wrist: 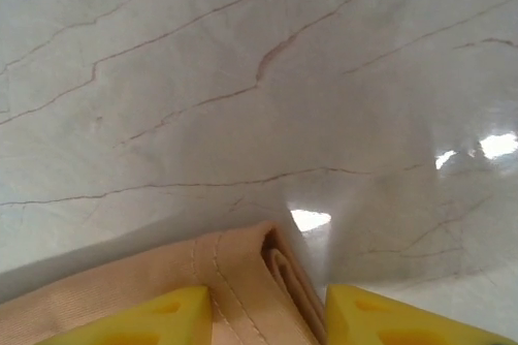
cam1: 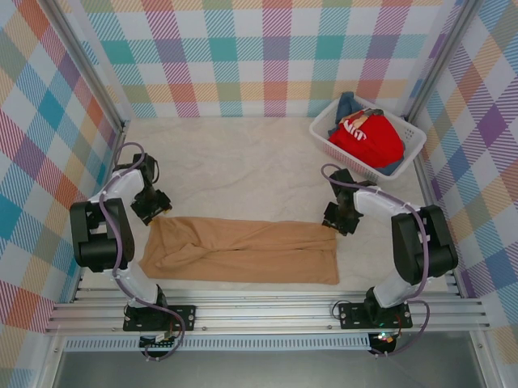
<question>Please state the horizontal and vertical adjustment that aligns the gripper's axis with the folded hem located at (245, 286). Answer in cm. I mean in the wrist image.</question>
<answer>0.5 cm to the left and 0.7 cm up, roughly.</answer>
